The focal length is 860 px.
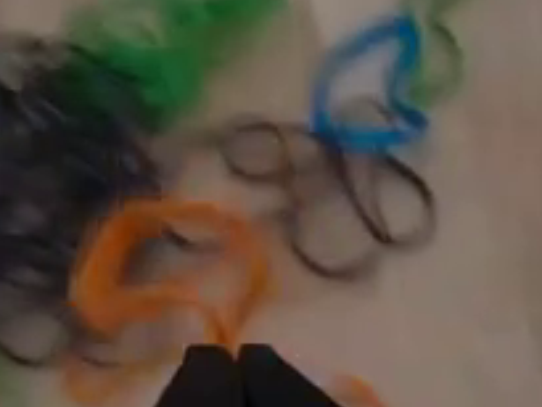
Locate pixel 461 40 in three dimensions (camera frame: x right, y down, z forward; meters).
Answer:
(0.070, -0.061, 0.334)

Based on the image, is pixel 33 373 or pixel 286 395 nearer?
pixel 286 395

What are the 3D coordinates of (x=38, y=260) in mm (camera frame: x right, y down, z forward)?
(-83, 20, 297)

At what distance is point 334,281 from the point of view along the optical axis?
0.289 meters

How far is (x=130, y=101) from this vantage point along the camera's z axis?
0.322m

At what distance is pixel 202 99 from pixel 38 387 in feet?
0.411

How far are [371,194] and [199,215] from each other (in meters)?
0.060

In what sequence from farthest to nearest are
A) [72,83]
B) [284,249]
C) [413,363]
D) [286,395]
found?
[72,83], [284,249], [413,363], [286,395]

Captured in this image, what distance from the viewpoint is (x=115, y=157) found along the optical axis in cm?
31.5

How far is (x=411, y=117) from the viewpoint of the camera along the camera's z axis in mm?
318

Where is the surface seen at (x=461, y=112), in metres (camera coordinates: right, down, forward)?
(0.067, -0.032, 0.318)

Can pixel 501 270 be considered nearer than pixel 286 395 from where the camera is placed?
No

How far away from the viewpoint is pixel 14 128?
0.320 meters

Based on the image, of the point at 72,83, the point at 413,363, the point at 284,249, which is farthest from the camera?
the point at 72,83

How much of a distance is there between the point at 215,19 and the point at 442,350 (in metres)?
0.157

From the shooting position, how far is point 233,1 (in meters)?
0.346

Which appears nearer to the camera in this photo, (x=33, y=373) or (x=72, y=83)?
(x=33, y=373)

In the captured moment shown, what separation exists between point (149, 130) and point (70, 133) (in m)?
0.030

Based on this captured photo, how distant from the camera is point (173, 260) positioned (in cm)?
29.7

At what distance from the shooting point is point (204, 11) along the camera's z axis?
344 millimetres

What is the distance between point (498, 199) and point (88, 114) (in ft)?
0.492

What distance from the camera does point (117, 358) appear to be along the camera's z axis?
280mm

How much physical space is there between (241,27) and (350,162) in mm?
77
